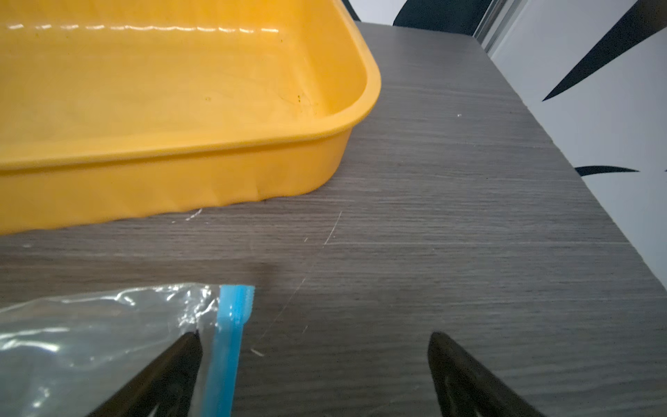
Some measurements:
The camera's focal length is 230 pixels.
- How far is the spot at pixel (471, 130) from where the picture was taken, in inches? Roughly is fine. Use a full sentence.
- The spot at pixel (471, 130) has a depth from the camera of 9 inches.
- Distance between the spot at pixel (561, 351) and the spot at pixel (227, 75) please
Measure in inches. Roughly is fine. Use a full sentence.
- The Euclidean distance from the spot at pixel (561, 351) to the spot at pixel (227, 75) measures 11 inches.
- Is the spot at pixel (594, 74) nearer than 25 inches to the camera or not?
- Yes.
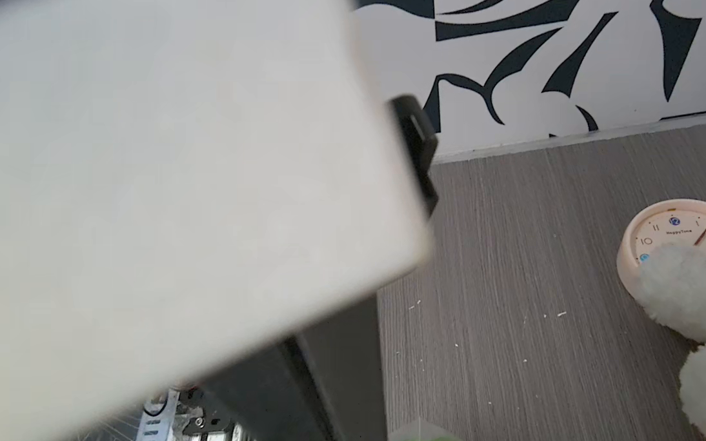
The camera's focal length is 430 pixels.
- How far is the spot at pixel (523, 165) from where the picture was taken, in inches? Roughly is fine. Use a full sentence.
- The spot at pixel (523, 165) has a depth from the camera of 23 inches.
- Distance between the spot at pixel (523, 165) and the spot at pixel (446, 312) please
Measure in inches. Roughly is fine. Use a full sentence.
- The Euclidean distance from the spot at pixel (523, 165) to the spot at pixel (446, 312) measures 9 inches.
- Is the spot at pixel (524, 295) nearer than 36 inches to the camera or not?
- Yes.
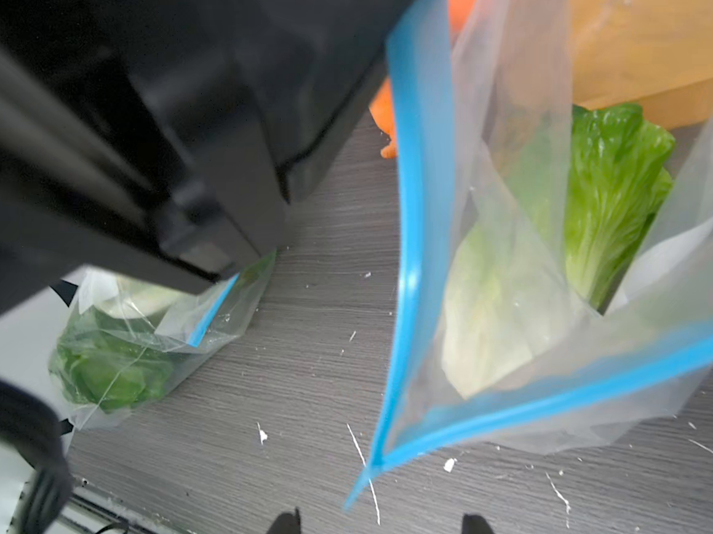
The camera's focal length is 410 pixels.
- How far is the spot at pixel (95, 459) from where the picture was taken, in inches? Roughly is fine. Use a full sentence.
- The spot at pixel (95, 459) has a depth from the camera of 21 inches.
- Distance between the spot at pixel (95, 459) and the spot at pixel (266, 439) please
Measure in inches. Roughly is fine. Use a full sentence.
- The Euclidean distance from the spot at pixel (95, 459) to the spot at pixel (266, 439) measures 11 inches.
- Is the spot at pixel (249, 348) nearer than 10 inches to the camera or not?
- No.
